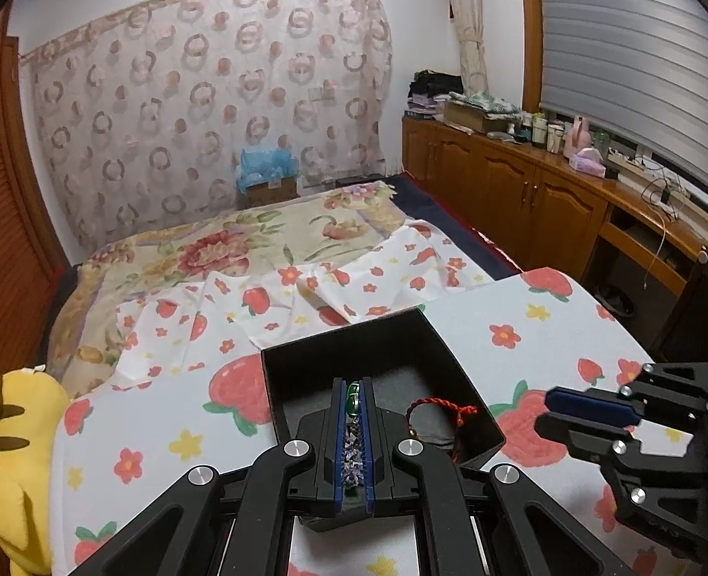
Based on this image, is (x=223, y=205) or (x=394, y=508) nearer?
(x=394, y=508)

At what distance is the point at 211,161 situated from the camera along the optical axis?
5.404ft

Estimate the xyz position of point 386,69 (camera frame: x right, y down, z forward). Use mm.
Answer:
(217, -1461, 1672)

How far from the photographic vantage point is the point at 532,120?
133.4 cm

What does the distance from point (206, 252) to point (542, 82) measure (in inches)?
78.23

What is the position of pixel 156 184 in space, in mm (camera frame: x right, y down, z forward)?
(-1210, -663, 1547)

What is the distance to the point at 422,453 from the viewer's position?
2.90 inches

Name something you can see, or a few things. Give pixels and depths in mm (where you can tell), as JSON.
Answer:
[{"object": "box", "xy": [429, 341], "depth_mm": 230}, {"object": "red cord", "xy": [454, 413]}, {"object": "yellow plush toy", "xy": [12, 471]}, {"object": "necklace", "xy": [353, 396]}]

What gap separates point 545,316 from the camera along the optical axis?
0.306 m

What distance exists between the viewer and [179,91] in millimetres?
1304

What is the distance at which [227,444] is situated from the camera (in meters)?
0.209

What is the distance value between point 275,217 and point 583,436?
1.167 metres

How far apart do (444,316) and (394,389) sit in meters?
0.105

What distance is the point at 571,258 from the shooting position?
3.601ft

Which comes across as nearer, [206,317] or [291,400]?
[291,400]

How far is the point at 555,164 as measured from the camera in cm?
107.6

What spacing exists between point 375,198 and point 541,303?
1018 millimetres

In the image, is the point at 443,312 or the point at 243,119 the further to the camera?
the point at 243,119
